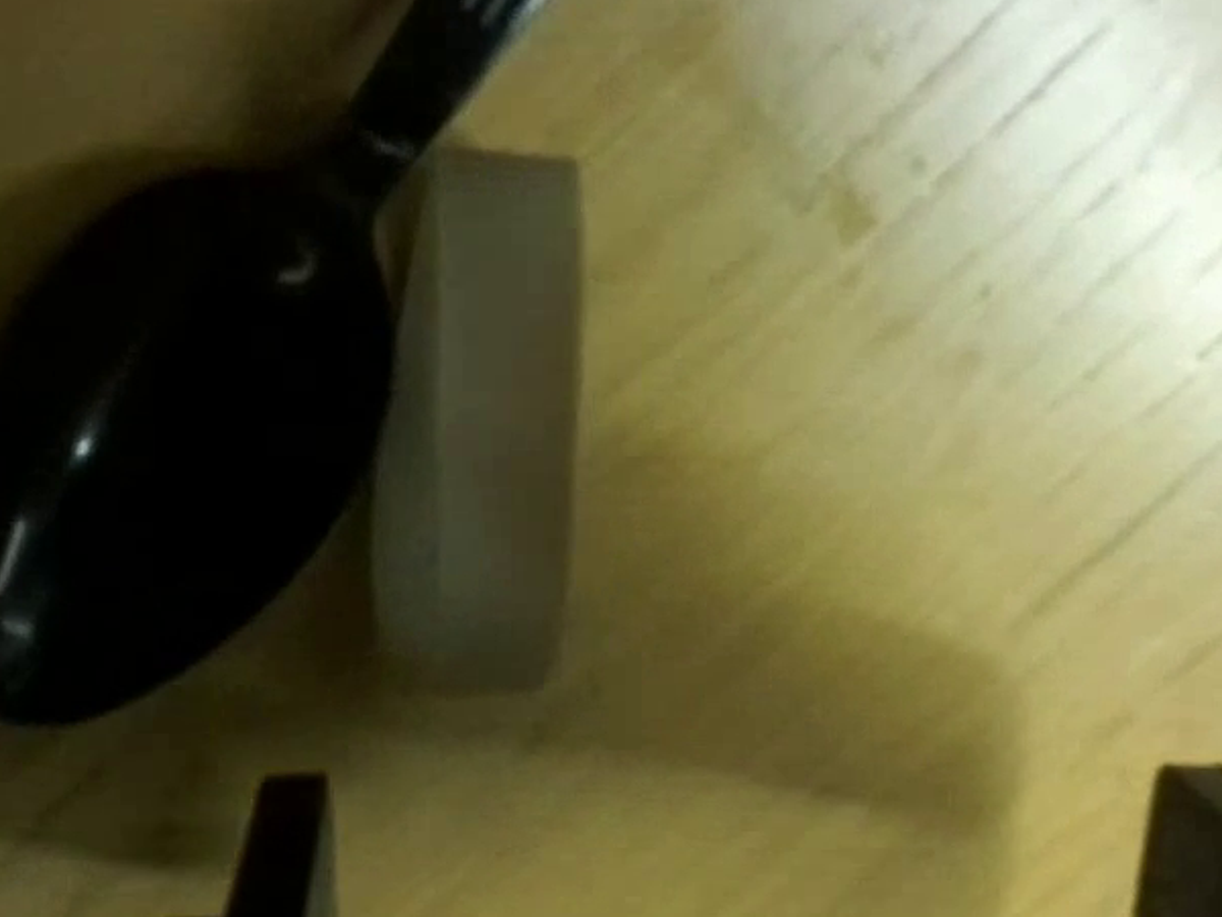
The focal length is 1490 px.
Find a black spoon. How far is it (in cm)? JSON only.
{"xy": [157, 451], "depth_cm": 13.8}
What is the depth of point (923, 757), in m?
0.18
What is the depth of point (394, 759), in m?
0.17
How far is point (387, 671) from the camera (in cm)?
16.6
